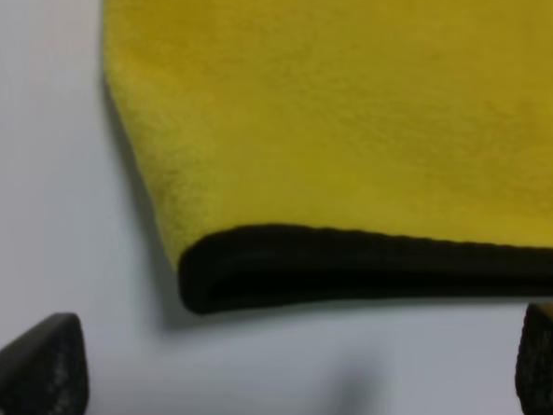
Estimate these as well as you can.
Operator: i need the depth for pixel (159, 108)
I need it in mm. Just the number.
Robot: 141
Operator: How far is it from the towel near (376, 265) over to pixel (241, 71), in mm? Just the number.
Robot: 67
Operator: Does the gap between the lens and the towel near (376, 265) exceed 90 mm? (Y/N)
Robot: Y
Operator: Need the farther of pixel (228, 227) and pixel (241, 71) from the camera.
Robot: pixel (241, 71)
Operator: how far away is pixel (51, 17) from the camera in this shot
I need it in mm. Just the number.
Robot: 150
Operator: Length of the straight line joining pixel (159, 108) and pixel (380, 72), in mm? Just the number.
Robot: 69
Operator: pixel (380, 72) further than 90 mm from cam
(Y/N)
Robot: Y
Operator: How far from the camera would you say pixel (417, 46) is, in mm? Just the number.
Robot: 172
